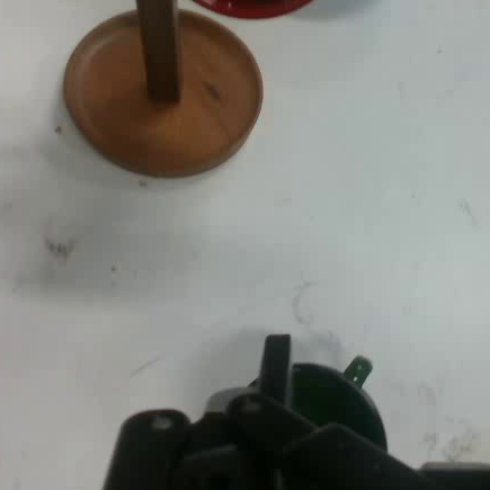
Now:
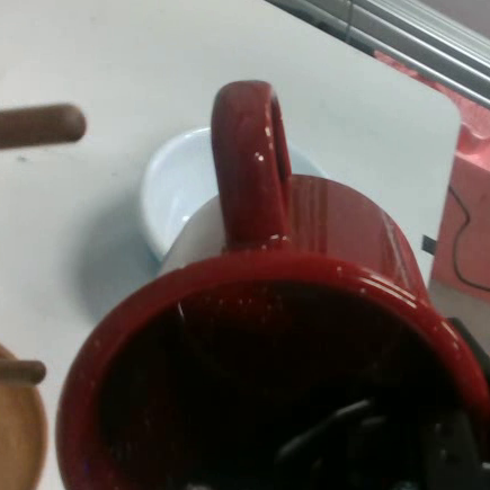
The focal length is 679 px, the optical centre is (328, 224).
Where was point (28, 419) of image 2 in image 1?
[242, 60]
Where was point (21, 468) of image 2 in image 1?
[249, 89]
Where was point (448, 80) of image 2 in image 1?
out of view
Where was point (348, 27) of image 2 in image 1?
out of view
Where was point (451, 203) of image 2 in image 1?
out of view
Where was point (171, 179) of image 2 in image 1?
out of view
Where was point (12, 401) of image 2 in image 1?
[228, 51]
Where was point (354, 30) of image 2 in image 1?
out of view
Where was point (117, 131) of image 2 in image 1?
out of view
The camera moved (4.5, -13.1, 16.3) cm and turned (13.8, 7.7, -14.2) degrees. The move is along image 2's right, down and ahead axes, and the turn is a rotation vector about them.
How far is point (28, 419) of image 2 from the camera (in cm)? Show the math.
Match in image 1: (242, 60)
Lens distortion: small
Without the rotation = (242, 60) rotated by (-13.8, -7.7, 14.2) degrees = (175, 196)
Parallax in y = 196 - 419 = -223 px
Pixels from centre = 196 - 224 = -28 px
Depth = (focal length * move down - pixels from centre * move ahead) / parallax = (679 * (-13.1) - (-28) * 16.3) / (-223) = (-8894.9 - (-456.4)) / (-223) = -8438.5 / (-223) = 37.8 cm
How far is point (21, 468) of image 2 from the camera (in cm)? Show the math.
Match in image 1: (249, 89)
Lens distortion: small
Without the rotation = (249, 89) rotated by (-13.8, -7.7, 14.2) degrees = (174, 225)
Parallax in y = 225 - 468 = -243 px
Pixels from centre = 225 - 224 = 1 px
Depth = (focal length * move down - pixels from centre * move ahead) / parallax = (679 * (-13.1) - 1 * 16.3) / (-243) = (-8894.9 - 16.3) / (-243) = -8911.2 / (-243) = 36.7 cm
